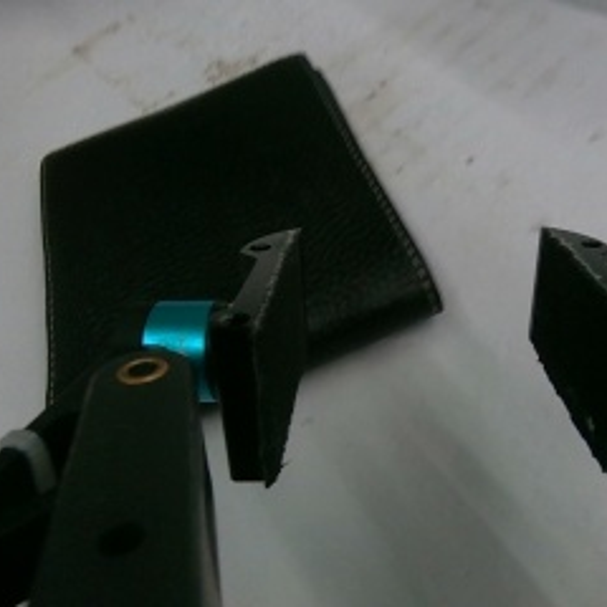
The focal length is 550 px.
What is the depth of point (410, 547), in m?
0.116
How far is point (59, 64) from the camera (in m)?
0.230
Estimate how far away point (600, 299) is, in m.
0.081
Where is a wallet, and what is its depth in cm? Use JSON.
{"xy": [236, 168], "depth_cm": 17.2}
